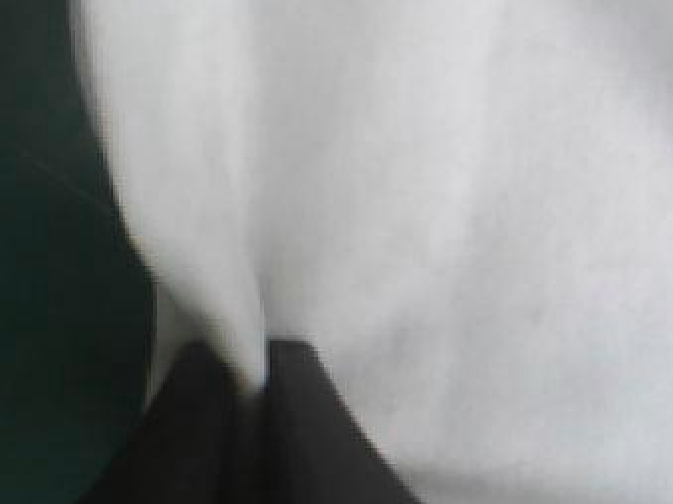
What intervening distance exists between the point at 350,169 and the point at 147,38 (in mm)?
29

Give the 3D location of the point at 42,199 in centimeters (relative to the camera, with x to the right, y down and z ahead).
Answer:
(-3.5, -0.6, 11.5)

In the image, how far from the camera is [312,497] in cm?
8.7

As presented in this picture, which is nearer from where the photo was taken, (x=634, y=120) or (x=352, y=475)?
(x=352, y=475)

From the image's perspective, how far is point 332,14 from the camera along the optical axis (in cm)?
11.4

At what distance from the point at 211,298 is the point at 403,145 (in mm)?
30

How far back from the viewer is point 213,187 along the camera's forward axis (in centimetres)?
11.9

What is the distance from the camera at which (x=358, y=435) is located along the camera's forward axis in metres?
0.10

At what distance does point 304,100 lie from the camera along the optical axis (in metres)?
0.12

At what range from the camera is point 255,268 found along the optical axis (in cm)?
12.4

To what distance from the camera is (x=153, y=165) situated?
0.12 m

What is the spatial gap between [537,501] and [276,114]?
6.3 centimetres

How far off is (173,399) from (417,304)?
1.49 inches

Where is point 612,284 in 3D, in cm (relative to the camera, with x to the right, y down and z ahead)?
(3.4, 0.4, 12.8)

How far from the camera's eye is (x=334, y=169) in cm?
12.1

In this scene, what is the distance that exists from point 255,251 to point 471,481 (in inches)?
1.69

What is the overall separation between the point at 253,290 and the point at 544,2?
0.163 feet

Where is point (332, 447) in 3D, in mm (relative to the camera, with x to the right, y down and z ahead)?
(-1, 18, 95)

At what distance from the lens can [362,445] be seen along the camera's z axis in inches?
3.80
